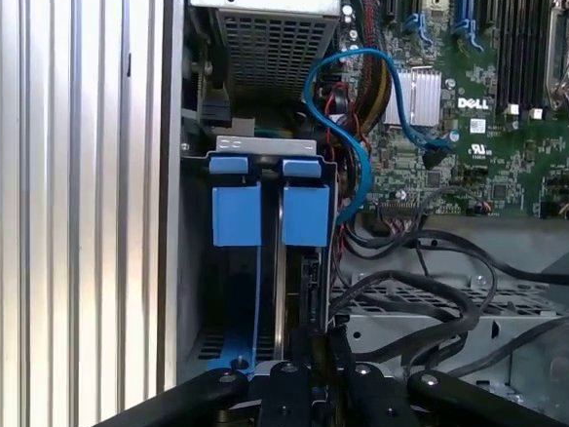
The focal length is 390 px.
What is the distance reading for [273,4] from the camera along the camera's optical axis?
0.161 meters

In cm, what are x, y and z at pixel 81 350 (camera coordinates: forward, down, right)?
(31.1, 11.3, -16.7)

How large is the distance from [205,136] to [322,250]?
7.8 cm

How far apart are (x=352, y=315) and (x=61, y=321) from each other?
23.7 centimetres

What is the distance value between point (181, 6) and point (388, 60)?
0.348 feet

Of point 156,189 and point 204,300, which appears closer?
point 204,300

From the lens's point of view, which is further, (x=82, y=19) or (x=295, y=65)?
(x=82, y=19)

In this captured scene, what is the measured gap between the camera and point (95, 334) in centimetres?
31.2

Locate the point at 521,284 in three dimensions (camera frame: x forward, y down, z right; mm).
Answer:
(323, 60, 202)

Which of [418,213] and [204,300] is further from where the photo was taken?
[418,213]

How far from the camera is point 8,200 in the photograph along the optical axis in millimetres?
305

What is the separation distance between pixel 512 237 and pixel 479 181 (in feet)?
0.208

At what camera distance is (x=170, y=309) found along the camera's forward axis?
6.27 inches

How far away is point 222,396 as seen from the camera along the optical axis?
3.64 inches

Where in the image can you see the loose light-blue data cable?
(362,177)

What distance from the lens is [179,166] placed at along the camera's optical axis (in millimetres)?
160

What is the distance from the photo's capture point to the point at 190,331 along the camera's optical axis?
214mm

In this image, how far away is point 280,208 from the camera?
7.17 inches
